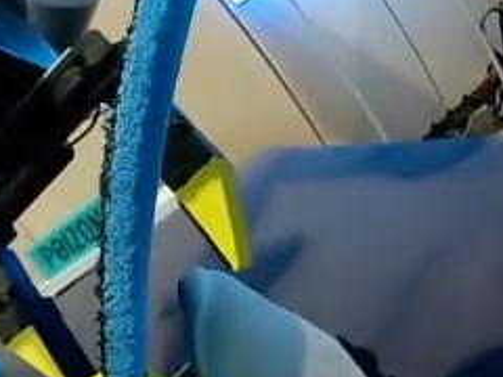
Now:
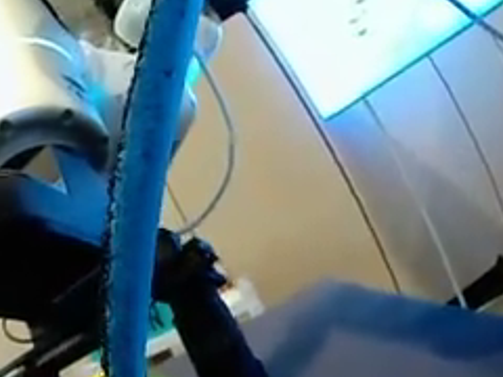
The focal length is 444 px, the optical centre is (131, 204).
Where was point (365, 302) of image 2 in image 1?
[307, 156]
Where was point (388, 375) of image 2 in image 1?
[345, 210]
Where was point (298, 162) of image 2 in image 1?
[217, 51]
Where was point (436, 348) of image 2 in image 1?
[388, 178]
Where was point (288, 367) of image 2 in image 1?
hidden
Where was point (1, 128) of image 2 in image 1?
out of view
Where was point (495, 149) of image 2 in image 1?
[415, 22]
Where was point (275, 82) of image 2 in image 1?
out of view
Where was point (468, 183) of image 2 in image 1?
[391, 55]
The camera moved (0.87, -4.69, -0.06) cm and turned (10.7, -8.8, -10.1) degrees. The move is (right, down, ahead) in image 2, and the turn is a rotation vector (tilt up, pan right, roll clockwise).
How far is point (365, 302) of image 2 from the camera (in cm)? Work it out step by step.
Same point in image 1: (307, 156)
Lens distortion: too large to triangulate
Estimated depth ≈ 60.3 cm
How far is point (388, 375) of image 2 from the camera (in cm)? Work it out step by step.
Same point in image 1: (345, 210)
Lens distortion: too large to triangulate
Estimated depth ≈ 34.8 cm
